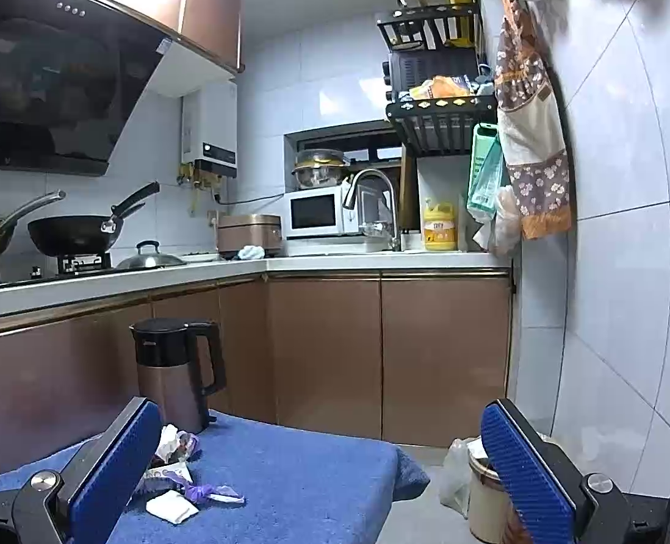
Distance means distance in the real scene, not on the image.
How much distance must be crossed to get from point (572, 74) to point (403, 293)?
0.874 metres

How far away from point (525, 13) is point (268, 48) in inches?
63.35

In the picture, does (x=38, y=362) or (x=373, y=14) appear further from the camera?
(x=373, y=14)

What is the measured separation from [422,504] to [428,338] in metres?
0.570

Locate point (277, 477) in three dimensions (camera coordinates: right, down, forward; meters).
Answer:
(-0.093, 0.339, 0.553)

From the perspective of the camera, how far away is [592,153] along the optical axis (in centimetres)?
65.2

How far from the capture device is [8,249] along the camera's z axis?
2.912ft

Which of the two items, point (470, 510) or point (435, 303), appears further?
point (435, 303)

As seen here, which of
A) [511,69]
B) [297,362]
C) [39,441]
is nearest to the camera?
[39,441]

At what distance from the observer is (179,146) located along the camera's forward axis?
5.609 feet

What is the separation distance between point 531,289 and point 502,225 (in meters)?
0.202

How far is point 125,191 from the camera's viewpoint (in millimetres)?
1405

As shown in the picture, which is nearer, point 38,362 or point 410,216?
point 38,362

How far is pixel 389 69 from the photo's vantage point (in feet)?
4.282

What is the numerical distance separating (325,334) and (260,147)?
1.189 m

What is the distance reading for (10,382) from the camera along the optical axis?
0.483m

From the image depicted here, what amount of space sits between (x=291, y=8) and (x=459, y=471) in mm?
2238

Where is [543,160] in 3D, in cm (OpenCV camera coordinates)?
(53.1, -29.1, 82.8)

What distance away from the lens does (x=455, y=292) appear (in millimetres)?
1206

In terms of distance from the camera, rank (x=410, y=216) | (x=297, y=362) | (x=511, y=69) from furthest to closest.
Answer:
(x=410, y=216) → (x=297, y=362) → (x=511, y=69)

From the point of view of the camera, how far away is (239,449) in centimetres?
65.0

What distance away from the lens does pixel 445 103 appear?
113.8 centimetres

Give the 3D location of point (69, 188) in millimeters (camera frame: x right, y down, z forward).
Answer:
(-986, -330, 1130)
